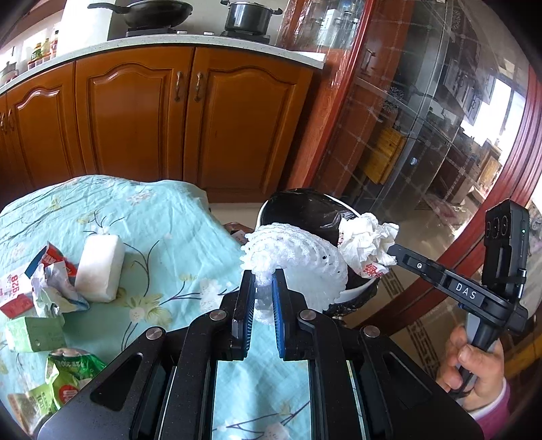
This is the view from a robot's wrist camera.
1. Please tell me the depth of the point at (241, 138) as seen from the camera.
about 77.6 cm
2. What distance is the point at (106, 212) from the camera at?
about 26.2 cm
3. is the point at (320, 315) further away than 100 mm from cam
no
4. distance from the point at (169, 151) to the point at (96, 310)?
about 69.0 cm
